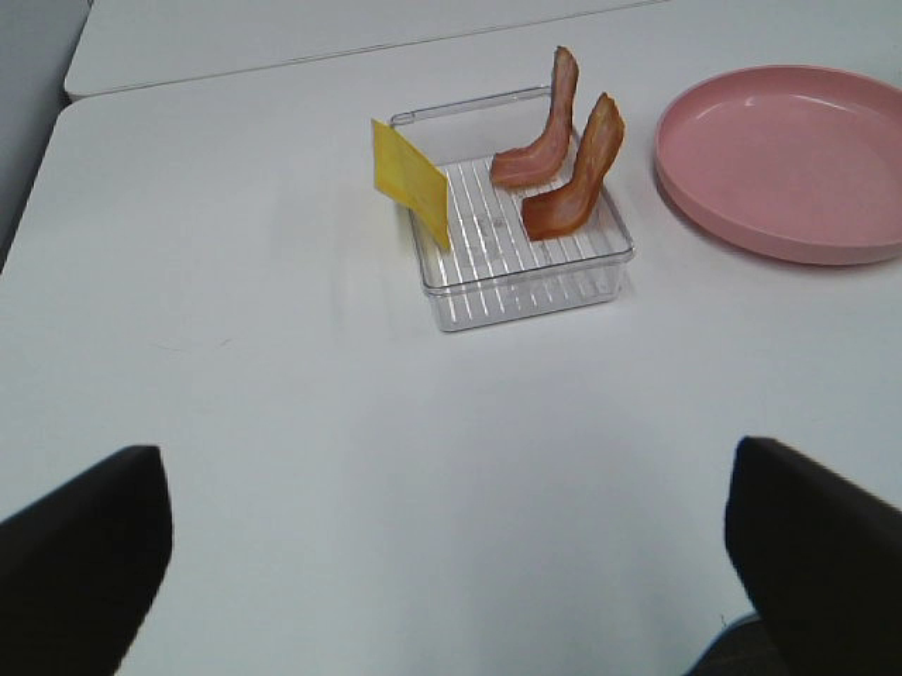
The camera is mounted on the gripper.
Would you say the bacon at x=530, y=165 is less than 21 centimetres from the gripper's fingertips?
Nope.

